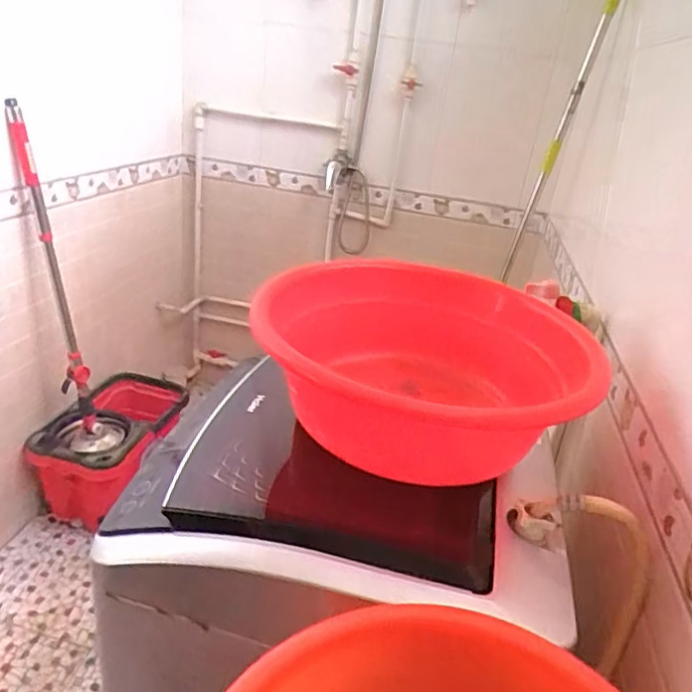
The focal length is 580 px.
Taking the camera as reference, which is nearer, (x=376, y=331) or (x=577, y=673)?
(x=577, y=673)

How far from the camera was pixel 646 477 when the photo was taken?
70.1cm

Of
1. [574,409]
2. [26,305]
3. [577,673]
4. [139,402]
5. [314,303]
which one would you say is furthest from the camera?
[139,402]

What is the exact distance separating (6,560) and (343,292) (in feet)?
4.446

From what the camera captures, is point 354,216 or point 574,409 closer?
point 574,409

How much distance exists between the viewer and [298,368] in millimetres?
567

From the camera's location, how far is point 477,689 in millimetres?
492

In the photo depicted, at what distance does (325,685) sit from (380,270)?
527 mm

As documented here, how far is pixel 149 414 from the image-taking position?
193.7cm

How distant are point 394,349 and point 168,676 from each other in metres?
0.487

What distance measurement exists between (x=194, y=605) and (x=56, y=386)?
117.0cm

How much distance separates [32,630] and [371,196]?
1.559 m

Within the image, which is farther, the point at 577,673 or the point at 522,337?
the point at 522,337

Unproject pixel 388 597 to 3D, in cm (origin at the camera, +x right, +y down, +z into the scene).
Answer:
(3.8, 22.8, 53.0)

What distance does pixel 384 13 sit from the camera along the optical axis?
178.7cm

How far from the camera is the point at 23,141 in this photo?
4.323ft

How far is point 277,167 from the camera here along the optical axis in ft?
6.583

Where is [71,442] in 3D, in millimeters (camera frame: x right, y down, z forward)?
(-773, 273, 1638)

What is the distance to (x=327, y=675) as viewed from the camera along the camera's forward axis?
50.7 centimetres

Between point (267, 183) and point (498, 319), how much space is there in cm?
143.0

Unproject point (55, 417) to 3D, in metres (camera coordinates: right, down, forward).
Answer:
(-0.784, 0.192, 1.572)

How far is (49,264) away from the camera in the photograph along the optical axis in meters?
1.452

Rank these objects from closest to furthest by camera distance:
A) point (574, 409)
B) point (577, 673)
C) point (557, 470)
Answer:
point (577, 673) < point (574, 409) < point (557, 470)
